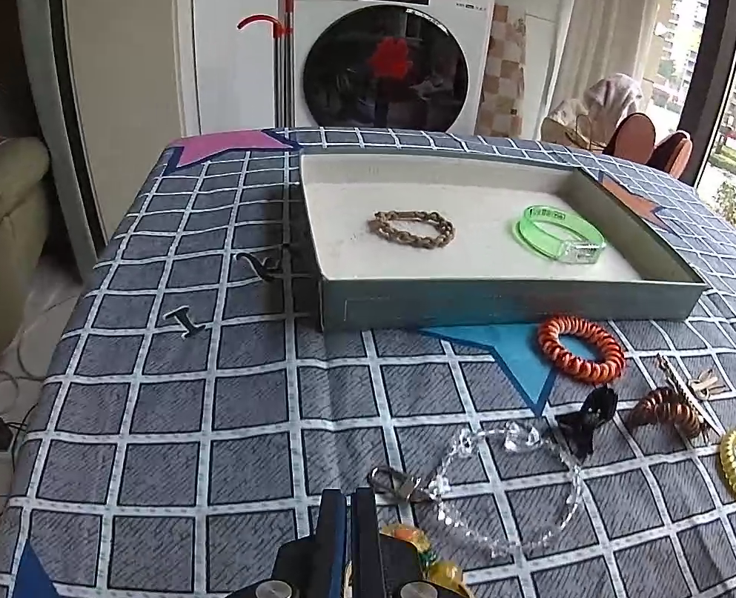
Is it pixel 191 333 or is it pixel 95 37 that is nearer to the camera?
pixel 191 333

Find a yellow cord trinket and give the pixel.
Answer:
[425, 556]

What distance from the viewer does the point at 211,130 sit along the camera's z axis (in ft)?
4.193

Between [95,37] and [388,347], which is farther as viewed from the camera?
[95,37]

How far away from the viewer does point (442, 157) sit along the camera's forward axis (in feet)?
1.371

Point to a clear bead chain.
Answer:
(503, 493)

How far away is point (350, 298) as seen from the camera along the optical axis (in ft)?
0.785

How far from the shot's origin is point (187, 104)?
3.402 feet

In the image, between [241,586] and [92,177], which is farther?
[92,177]

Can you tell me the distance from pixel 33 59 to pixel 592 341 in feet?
3.961

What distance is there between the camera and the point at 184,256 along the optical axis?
312 millimetres

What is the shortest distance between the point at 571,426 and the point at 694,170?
4.251ft

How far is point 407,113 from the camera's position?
133.1cm

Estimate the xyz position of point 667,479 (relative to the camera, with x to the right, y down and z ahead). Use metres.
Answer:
(0.156, 0.084, 0.184)

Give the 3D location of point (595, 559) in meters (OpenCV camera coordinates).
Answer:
(0.099, 0.105, 0.153)

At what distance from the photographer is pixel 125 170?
0.993 m

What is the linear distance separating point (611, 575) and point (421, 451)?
0.341 ft

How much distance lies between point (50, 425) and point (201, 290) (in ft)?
0.423

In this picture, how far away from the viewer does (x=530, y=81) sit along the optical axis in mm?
1416
